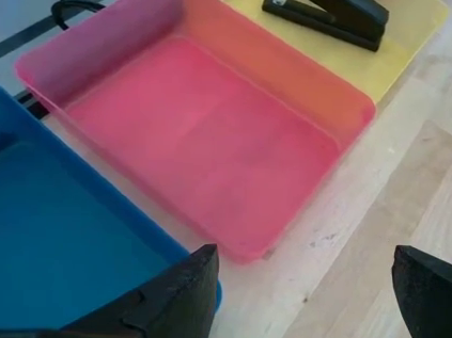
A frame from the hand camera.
<question>Which direction should the gripper move sideways to line up with the yellow bin @ x=371, y=69?
1: right
2: left</question>
<answer>1</answer>
<question>Select left or right: where is the black stapler @ x=352, y=19 relative to the gripper in the picture?
1: left
2: right</question>
<answer>2</answer>
